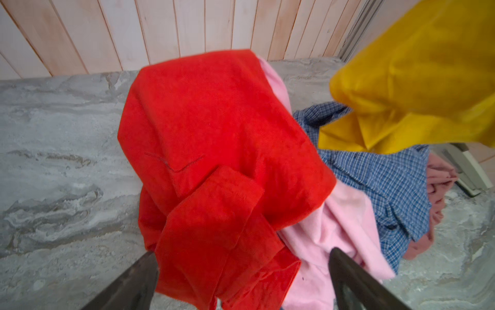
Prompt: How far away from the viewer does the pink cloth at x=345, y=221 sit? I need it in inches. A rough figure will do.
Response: Somewhere near 6 inches.

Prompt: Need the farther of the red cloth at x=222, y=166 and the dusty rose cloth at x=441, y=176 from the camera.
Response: The dusty rose cloth is the farther one.

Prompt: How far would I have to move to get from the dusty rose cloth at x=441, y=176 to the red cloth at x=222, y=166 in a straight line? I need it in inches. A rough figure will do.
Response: Approximately 15 inches.

